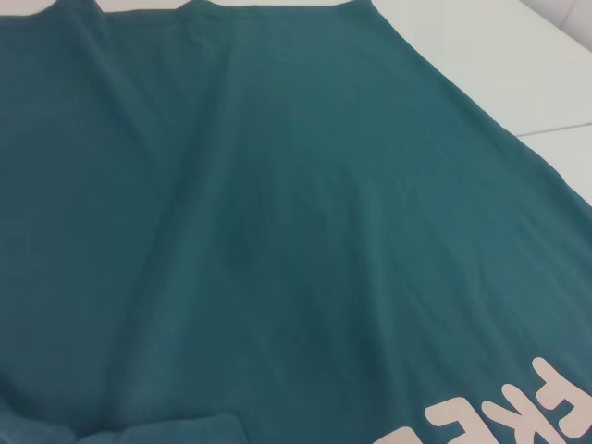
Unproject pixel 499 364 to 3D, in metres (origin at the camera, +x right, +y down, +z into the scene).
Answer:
(0.128, 0.086, 0.349)

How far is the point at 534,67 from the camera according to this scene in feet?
2.277

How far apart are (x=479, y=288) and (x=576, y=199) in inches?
6.53

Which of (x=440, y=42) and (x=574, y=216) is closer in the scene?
(x=574, y=216)

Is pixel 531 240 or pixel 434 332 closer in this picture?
pixel 434 332

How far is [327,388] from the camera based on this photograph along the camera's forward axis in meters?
0.310

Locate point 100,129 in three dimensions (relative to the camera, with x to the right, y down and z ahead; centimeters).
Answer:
(-13.9, -7.1, 41.6)

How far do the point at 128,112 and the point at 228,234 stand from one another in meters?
0.141

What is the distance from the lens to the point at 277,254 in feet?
1.215

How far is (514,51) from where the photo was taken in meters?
0.715

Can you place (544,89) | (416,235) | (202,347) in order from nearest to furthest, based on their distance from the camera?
(202,347), (416,235), (544,89)

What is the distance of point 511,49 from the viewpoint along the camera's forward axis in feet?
2.355

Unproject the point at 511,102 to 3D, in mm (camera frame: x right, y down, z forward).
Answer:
(239, -133, 613)

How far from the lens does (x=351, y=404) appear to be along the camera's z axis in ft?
1.004

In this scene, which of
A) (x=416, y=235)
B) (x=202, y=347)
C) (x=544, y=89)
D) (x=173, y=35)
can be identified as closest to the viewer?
(x=202, y=347)

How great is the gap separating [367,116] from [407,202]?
0.375 feet

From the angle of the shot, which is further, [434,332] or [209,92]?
[209,92]

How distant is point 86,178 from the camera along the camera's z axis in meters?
0.377

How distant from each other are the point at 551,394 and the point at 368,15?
0.484 m

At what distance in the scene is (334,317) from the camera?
34.5 cm

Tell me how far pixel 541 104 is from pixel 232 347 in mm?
484

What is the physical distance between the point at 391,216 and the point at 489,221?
0.281 feet

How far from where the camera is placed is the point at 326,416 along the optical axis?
29.8 cm
